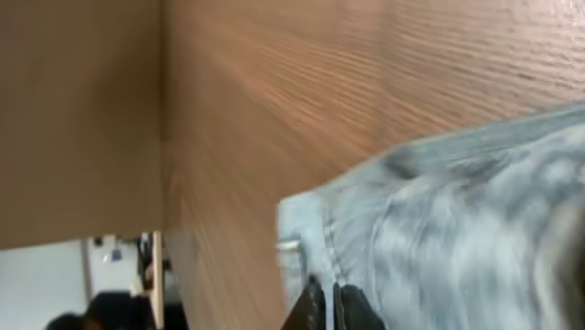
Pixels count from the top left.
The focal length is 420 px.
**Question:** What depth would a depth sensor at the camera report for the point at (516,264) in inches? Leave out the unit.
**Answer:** 3.5

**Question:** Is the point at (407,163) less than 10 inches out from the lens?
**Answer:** yes

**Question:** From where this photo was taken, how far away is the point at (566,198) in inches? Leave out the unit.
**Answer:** 3.2

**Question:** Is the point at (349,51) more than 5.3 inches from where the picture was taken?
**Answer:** yes

